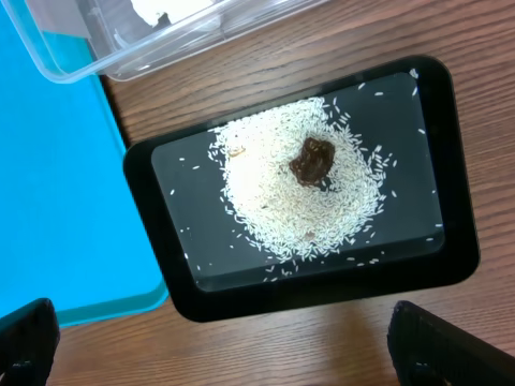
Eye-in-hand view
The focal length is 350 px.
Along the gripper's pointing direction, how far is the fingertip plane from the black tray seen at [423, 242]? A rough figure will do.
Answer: 20 cm.
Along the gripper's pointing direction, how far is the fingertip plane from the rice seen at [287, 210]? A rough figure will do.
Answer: 22 cm.
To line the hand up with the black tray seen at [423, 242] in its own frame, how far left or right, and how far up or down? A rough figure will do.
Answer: Right 18 cm, down 10 cm.
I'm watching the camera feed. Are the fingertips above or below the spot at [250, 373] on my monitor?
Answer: Above.
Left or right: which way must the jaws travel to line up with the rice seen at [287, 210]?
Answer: Right.
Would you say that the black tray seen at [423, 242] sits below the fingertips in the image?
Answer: No.
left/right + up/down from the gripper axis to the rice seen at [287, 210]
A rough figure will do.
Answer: Right 6 cm, down 8 cm.
